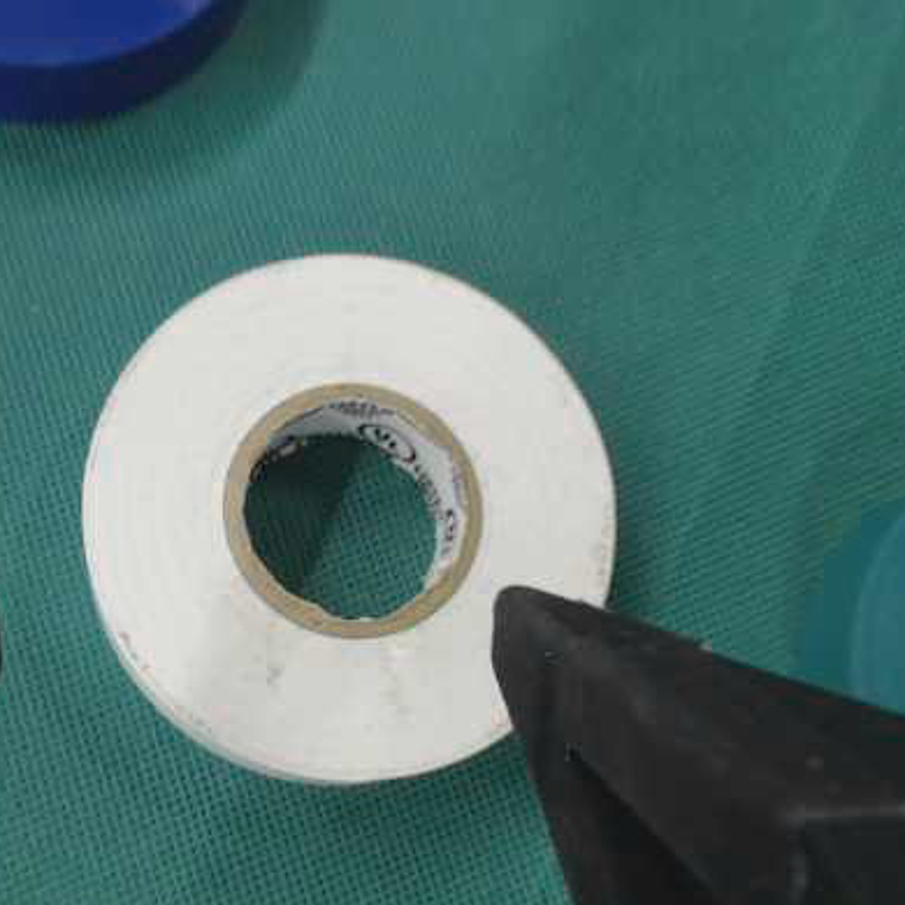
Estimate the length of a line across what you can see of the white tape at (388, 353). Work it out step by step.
Real span ≈ 7.6 cm
Opposite edges: (184, 732), (496, 302)
Span in the image = √((496 - 184)² + (732 - 302)²) = 531 px
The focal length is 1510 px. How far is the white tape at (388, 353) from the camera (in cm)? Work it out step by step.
Depth = focal length · real span / span in the image = 1510 · 7.6 / 531 = 21.6 cm
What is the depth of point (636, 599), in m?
0.230
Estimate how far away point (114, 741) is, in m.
0.218
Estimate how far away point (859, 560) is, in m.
0.221
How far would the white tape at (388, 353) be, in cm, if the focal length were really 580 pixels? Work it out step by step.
Depth = focal length · real span / span in the image = 580 · 7.6 / 531 = 8.3 cm
